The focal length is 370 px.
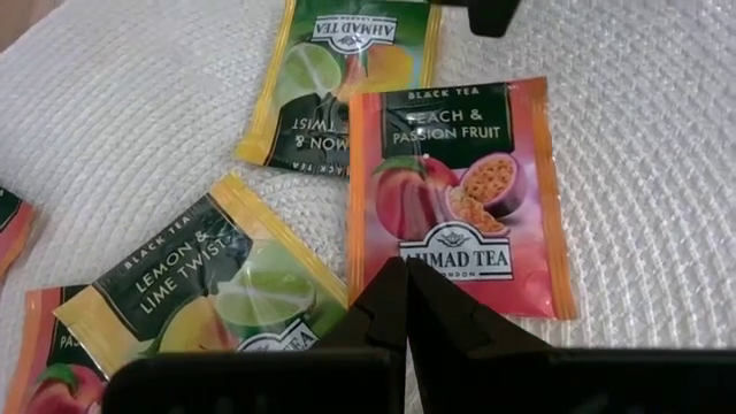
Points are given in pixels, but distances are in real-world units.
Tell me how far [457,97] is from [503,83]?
1.6cm

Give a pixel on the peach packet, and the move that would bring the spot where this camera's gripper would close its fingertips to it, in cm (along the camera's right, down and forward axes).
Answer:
(461,197), offset (1.5, -2.2, 0.1)

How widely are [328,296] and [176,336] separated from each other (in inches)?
1.77

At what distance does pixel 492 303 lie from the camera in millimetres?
101

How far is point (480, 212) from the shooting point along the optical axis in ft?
0.355

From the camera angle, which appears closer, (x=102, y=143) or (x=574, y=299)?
(x=574, y=299)

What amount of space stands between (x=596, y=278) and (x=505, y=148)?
4.5cm

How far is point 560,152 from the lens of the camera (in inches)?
4.69

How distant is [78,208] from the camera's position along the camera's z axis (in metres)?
0.131

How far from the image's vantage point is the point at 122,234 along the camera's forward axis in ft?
0.412

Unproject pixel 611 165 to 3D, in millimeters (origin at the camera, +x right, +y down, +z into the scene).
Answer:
(74, -14, 116)

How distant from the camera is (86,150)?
141mm

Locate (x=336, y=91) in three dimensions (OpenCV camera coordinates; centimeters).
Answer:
(-1.4, -4.1, 13.2)

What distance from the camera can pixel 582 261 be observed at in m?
0.107

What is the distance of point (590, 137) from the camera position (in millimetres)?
120

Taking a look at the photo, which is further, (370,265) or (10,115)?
(10,115)

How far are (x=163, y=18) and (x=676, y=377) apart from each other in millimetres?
201

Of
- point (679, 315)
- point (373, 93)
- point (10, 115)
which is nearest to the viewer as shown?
point (679, 315)
